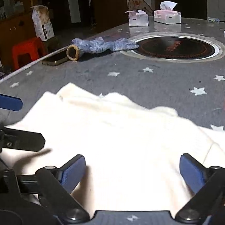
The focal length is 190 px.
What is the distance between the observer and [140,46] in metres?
0.527

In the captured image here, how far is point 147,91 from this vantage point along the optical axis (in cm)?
30.5

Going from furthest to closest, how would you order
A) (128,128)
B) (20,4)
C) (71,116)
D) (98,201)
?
1. (20,4)
2. (71,116)
3. (128,128)
4. (98,201)

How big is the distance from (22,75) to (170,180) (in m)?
0.442

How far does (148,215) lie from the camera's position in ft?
0.184

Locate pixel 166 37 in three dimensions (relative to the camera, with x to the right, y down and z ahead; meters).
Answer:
(0.173, -0.248, 0.588)

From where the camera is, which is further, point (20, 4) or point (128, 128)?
point (20, 4)

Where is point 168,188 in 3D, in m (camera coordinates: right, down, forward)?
(0.042, 0.059, 0.138)

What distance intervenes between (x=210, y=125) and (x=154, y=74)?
0.168 meters

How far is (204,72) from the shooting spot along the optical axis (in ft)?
1.122

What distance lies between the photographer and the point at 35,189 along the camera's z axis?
8.4 centimetres

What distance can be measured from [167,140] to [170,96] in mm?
123

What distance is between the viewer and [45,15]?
2.019m

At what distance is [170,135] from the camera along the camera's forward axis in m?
0.181

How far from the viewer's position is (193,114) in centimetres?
24.0

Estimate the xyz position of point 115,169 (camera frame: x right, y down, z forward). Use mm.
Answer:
(2, 50, 167)

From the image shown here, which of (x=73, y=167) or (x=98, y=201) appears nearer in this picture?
(x=73, y=167)

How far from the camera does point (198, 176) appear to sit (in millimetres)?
94

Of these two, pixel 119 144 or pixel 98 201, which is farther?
pixel 119 144

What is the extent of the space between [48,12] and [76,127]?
91.76 inches

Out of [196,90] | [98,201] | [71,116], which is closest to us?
[98,201]

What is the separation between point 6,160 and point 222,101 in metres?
0.307

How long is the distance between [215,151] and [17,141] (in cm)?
17.7
